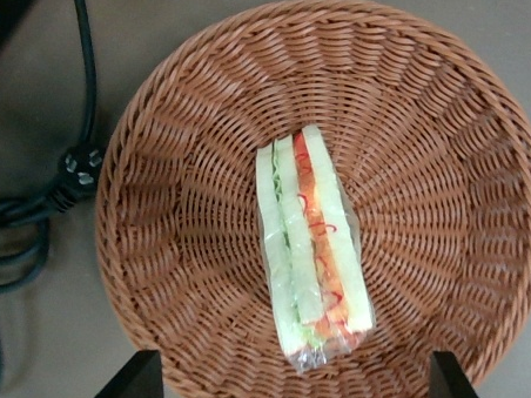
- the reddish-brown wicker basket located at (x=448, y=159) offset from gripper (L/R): 0.10m to the right.
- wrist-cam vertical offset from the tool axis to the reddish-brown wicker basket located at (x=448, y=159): 0.06m up.
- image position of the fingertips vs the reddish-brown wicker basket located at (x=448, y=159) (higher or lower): Lower.
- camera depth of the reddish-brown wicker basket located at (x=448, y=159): 0.33m.
